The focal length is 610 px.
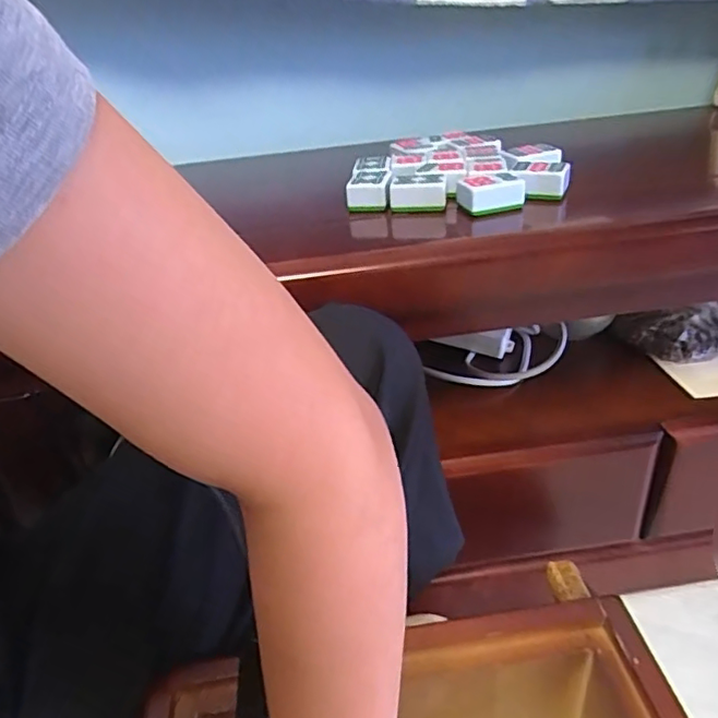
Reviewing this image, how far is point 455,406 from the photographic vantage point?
657 mm

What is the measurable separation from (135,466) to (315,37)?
1.540 ft

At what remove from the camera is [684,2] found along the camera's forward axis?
2.316 feet

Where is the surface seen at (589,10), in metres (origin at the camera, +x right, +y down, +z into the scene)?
(0.275, -0.415, 0.725)

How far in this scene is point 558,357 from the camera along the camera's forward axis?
0.661 m

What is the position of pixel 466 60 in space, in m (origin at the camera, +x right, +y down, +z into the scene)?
(0.134, -0.373, 0.761)

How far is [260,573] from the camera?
0.226 metres

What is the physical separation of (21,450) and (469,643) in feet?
1.339

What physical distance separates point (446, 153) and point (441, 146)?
0.027m

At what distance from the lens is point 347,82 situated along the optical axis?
69.9 centimetres

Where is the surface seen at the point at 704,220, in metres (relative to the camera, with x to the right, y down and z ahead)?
(0.267, -0.107, 0.471)

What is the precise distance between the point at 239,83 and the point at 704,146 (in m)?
0.597

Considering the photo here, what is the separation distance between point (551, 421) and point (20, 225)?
0.578 metres

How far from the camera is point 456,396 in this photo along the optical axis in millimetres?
671

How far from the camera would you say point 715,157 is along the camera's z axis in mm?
805

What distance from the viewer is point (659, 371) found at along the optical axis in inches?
26.83

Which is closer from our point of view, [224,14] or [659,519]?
[224,14]

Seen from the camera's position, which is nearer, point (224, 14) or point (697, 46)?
point (224, 14)

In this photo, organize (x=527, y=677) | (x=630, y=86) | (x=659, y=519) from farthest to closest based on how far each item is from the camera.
(x=630, y=86), (x=659, y=519), (x=527, y=677)

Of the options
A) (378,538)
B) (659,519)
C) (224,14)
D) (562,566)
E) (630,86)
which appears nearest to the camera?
(378,538)

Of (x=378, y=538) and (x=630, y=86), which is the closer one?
(x=378, y=538)

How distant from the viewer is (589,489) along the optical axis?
0.623m

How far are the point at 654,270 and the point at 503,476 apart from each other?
23.8 centimetres
